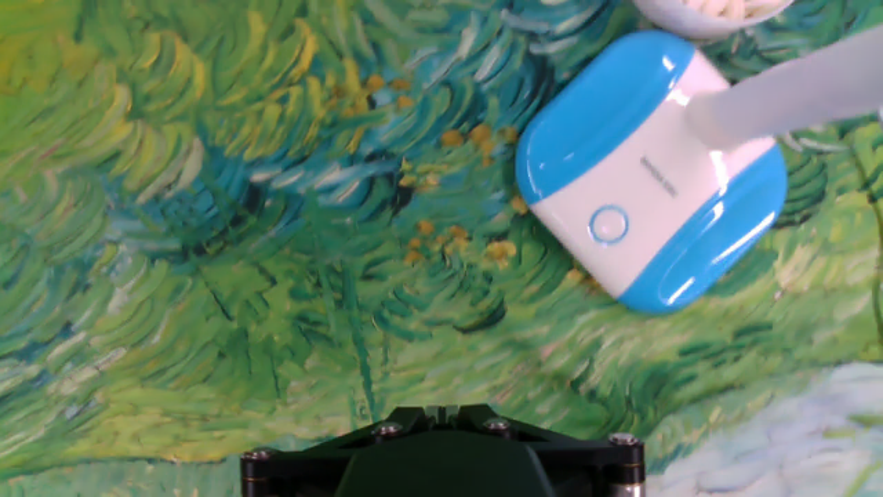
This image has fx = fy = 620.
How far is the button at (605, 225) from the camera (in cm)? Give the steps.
Actual span ≈ 2.6 cm
Edge pixels: (589, 225), (627, 225)
Span in the image = 627 − 589 = 38 px
Depth = focal length × actual span / span in the image = 620 × 2.6 / 38 = 42.4 cm
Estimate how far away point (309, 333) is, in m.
0.449
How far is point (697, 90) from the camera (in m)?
0.433
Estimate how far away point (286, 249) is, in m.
0.444
